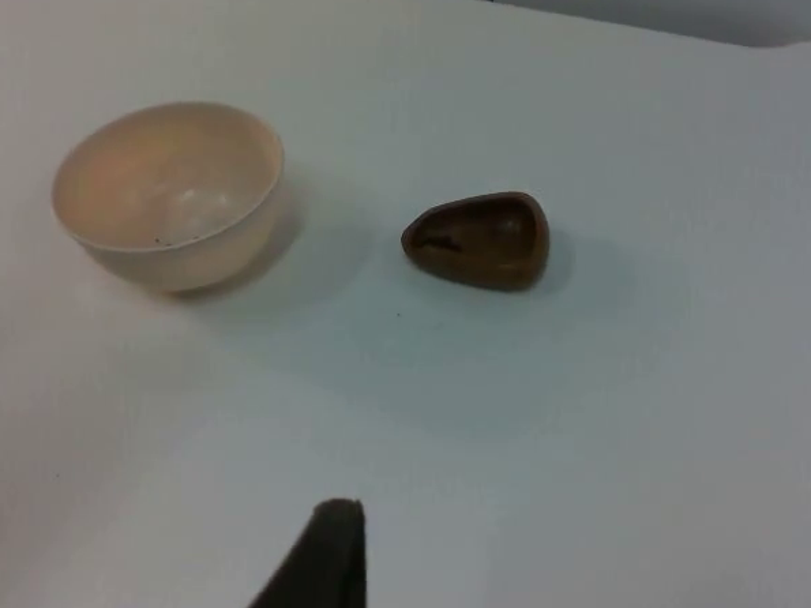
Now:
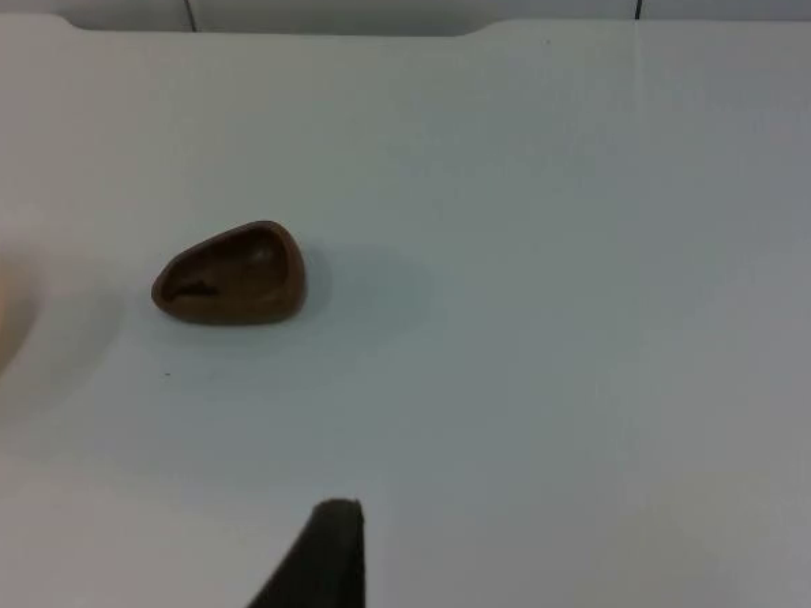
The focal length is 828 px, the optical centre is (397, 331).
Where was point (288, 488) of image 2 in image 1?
[486, 447]
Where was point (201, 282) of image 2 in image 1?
[448, 238]
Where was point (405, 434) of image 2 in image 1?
[612, 428]
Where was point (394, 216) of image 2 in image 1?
[650, 215]
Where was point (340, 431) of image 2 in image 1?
[547, 408]
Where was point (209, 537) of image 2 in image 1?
[405, 470]
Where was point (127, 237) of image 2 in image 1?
[390, 183]
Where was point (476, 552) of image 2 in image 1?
[659, 562]
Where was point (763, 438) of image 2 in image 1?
out of view
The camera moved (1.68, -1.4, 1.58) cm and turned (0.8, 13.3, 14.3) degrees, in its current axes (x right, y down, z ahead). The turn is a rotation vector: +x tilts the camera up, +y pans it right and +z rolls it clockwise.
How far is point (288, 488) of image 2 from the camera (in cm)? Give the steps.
Same point in image 1: (486, 447)
Lens distortion: small
Corrected for the turn = (486, 447) rotated by (-0.8, -13.3, -14.3) degrees = (322, 457)
Disparity in x = 322 − 288 = 34 px
Pixels from centre = 322 − 397 = -75 px
Depth = (focal length × move right − pixels from centre × move ahead) ÷ disparity = (828 × 1.68 − (-75) × 1.58) ÷ 34 = (1391.04 − (-118.5)) ÷ 34 = 1509.54 ÷ 34 = 44.4 cm
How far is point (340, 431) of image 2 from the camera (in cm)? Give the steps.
Same point in image 1: (547, 408)
Lens distortion: small
Corrected for the turn = (547, 408) rotated by (-0.8, -13.3, -14.3) degrees = (371, 403)
Disparity in x = 371 − 340 = 31 px
Pixels from centre = 371 − 397 = -26 px
Depth = (focal length × move right − pixels from centre × move ahead) ÷ disparity = (828 × 1.68 − (-26) × 1.58) ÷ 31 = (1391.04 − (-41.08)) ÷ 31 = 1432.12 ÷ 31 = 46.2 cm
